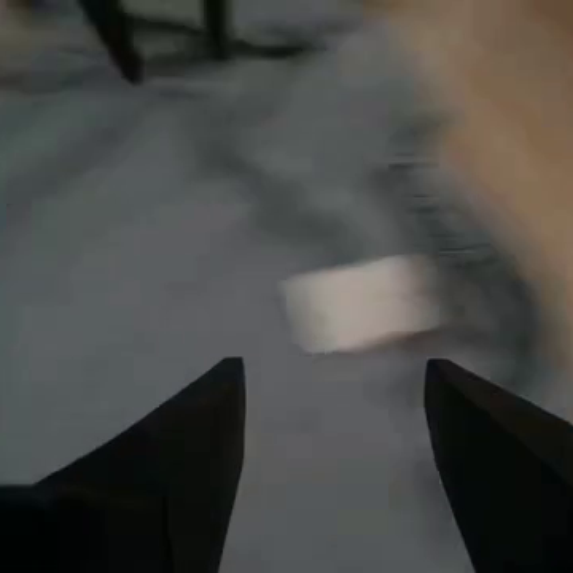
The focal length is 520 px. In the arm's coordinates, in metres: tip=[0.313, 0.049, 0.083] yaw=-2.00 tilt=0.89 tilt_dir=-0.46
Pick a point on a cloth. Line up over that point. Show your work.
Cloth: pixel (66, 271)
Where the gripper would land: (304, 473)
Offset right in the picture: about -0.107 m
Offset up in the picture: about 0.084 m
Picture right, in the arm's axes = (cos(yaw), sin(yaw)) = (cos(-2.00), sin(-2.00)) = (-0.416, -0.909)
Picture up, in the arm's axes = (-sin(yaw), cos(yaw)) = (0.909, -0.416)
Move = offset right * picture right + offset up * picture up = -0.107 * (-0.416, -0.909) + 0.084 * (0.909, -0.416) = (0.121, 0.062) m
Goal = tip + move = (0.313, 0.049) + (0.121, 0.062) = (0.434, 0.111) m
Length of the move = sqrt(0.121^2 + 0.062^2) = 0.136 m
Lined up already (within 0.02 m)? 0.136 >= 0.02, so no
